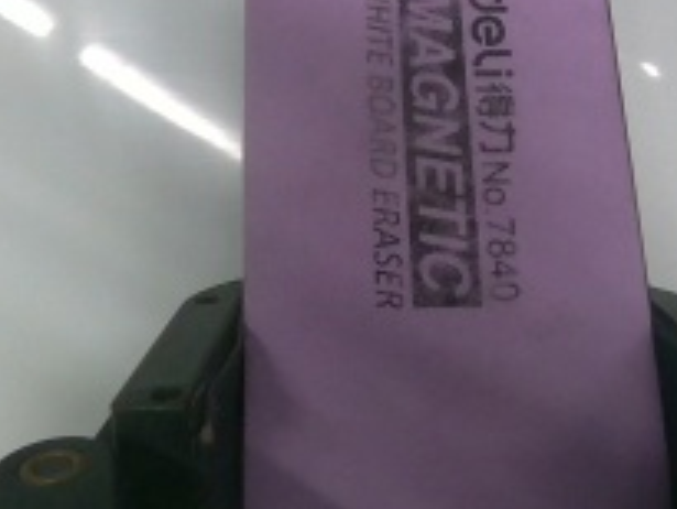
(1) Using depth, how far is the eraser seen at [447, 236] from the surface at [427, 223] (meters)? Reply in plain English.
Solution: distance from the eraser seen at [447, 236] to the surface at [427, 223] is roughly 0.003 meters
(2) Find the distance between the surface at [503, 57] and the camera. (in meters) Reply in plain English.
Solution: Along the camera's viewing axis, the surface at [503, 57] is 0.085 meters out.
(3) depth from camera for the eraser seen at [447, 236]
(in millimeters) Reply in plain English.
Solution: The eraser seen at [447, 236] is at a depth of 79 millimeters.
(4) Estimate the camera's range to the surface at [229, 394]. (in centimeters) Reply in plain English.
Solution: The camera is separated from the surface at [229, 394] by 7.3 centimeters.
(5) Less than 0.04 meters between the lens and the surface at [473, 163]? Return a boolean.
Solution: false
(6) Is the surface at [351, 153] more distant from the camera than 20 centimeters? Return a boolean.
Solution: false
